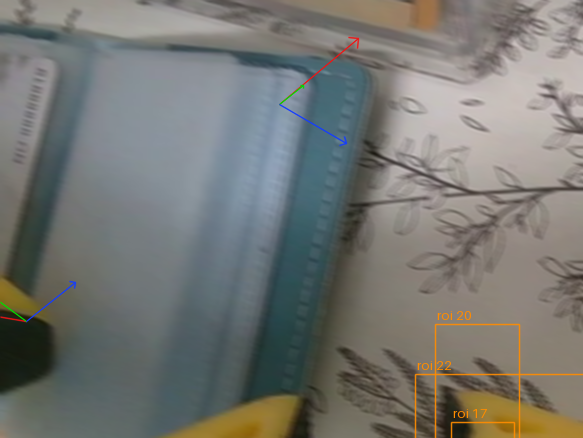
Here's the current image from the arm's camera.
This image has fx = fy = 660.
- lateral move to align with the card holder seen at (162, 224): left by 1.8 in
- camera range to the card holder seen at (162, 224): 5.7 in
